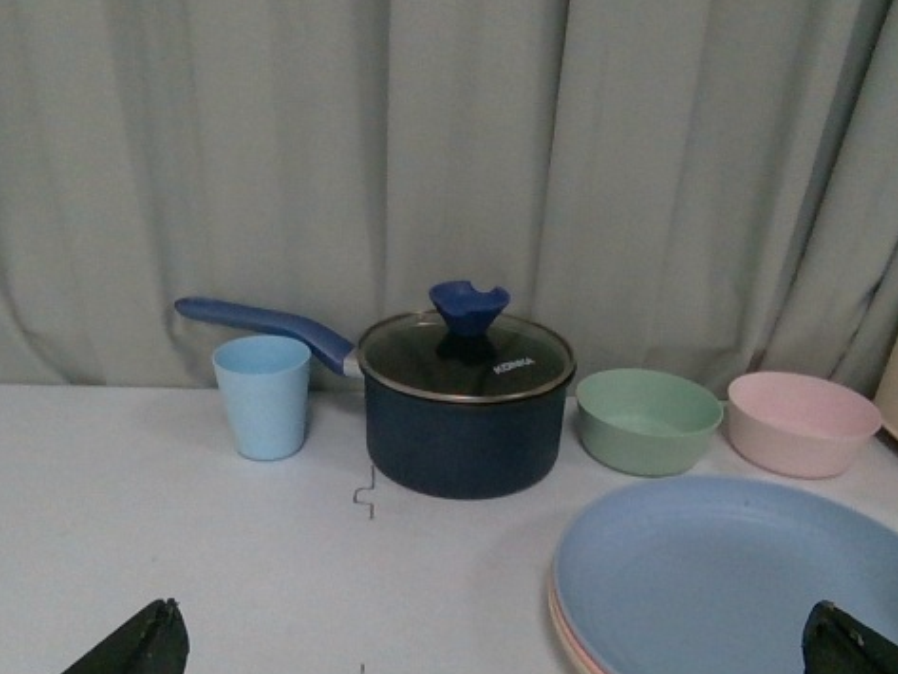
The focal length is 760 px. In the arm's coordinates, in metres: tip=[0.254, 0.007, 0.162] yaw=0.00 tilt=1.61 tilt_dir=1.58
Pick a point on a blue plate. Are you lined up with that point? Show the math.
Blue plate: at (690, 580)
Where the gripper would land if lowered straight down: below the picture
Error right in the picture: about 0.179 m
Error up in the picture: about 0.310 m
Picture right, in the arm's axes = (cos(yaw), sin(yaw)) = (cos(0.00), sin(0.00)) = (1.000, 0.000)
Picture up, in the arm's axes = (-sin(yaw), cos(yaw)) = (0.000, 1.000)
Move = error right * picture right + error up * picture up = 0.179 * (1.000, 0.000) + 0.310 * (0.000, 1.000) = (0.179, 0.310) m
New position = tip + move = (0.254, 0.007) + (0.179, 0.310) = (0.433, 0.317) m
Length of the move = sqrt(0.179^2 + 0.310^2) = 0.358 m
Lined up (within 0.02 m)? 0.358 >= 0.02, so no
